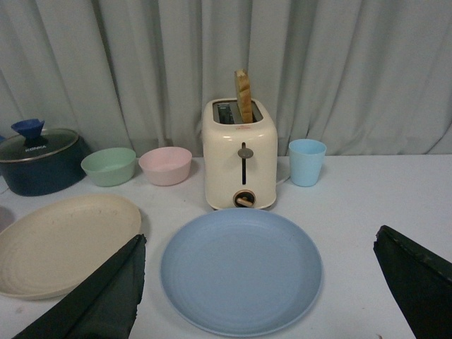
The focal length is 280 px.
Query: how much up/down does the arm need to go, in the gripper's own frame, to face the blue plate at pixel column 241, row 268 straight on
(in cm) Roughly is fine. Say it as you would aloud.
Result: Twenty-six centimetres down
